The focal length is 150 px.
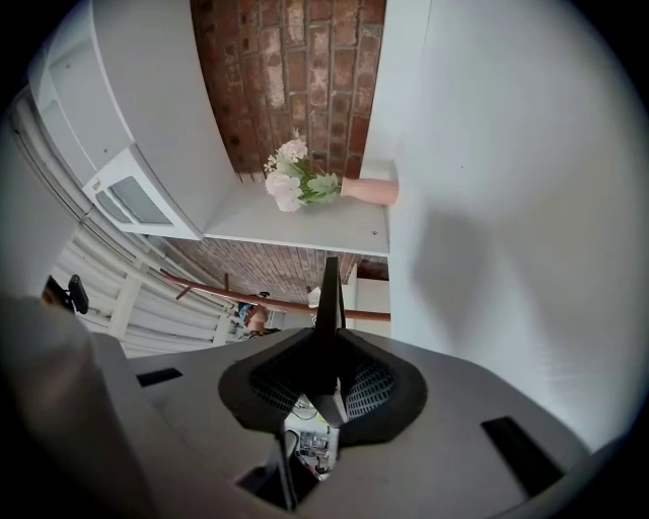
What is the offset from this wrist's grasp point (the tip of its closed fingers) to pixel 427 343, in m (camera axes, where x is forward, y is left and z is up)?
(0.058, -0.143, -0.066)

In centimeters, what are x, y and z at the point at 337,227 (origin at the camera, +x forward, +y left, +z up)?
(38.3, -3.0, 6.7)

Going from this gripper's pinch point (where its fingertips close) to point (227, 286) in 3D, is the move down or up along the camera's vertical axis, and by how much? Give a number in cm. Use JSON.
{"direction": "down", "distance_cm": 9.1}

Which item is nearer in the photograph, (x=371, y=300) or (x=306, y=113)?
(x=306, y=113)

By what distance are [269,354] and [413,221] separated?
283 mm

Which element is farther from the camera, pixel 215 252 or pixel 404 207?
pixel 215 252

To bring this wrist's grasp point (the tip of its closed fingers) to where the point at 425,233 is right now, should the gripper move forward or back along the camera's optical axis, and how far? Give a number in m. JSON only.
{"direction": "forward", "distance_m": 0.102}

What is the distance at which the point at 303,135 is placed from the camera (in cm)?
40.1

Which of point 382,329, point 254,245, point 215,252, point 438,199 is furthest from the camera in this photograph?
point 215,252

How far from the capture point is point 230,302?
7.760 ft

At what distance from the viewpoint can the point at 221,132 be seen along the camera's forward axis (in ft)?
1.251

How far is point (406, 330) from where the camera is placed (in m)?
0.226

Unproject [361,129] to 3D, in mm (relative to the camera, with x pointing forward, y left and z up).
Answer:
(367, -105, 362)

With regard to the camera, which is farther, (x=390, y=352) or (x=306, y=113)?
(x=306, y=113)

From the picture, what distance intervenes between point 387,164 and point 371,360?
45.5 centimetres

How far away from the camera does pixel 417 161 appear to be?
0.233 meters

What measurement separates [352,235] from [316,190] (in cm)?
14.1

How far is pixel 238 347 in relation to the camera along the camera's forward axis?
0.070 m

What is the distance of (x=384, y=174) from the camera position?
0.399 m

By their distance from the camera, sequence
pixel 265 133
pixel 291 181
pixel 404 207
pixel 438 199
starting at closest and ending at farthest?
pixel 438 199, pixel 291 181, pixel 404 207, pixel 265 133

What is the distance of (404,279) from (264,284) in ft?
5.745

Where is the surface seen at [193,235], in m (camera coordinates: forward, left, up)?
(0.354, 0.374, 0.052)

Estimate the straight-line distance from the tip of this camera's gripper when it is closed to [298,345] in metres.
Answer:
0.024

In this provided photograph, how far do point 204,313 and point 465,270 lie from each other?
3.207 m

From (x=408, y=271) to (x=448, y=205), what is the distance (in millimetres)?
133

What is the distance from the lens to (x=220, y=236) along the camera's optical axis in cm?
37.3

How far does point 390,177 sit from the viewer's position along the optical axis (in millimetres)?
372
